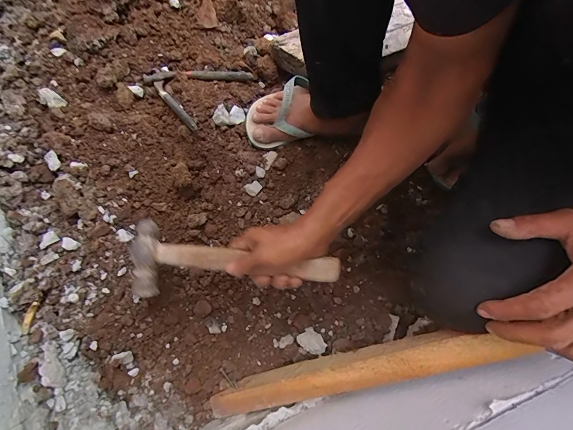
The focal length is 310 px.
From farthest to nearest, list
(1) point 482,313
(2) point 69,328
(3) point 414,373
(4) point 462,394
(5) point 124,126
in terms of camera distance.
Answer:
(5) point 124,126, (2) point 69,328, (3) point 414,373, (4) point 462,394, (1) point 482,313

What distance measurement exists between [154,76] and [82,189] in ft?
0.885

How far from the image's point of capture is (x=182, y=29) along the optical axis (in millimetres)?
675

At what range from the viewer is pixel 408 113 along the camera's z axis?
34.6 cm

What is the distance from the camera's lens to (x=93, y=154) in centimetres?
57.1

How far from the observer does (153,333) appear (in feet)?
1.798

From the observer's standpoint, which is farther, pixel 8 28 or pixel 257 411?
pixel 8 28

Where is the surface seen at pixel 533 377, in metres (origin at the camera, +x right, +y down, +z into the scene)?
(0.241, 0.158, 0.315)

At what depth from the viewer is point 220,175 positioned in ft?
1.821

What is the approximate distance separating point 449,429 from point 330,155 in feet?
1.435

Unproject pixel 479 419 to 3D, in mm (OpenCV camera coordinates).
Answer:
(175, 184, 292)

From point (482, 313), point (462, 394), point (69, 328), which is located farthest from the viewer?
point (69, 328)

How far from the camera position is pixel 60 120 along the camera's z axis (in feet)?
1.867

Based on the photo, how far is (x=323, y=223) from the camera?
382mm

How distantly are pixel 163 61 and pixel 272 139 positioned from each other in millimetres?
309

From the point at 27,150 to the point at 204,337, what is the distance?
46.7cm

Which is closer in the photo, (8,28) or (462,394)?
(462,394)

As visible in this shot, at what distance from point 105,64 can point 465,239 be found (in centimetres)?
70.9

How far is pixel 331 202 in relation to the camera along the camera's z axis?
0.380m

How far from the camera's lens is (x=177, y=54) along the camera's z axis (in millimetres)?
645

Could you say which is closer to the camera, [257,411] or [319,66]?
[319,66]

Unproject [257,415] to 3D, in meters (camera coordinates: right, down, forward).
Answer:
(-0.046, 0.311, 0.492)

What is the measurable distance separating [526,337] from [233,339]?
456mm
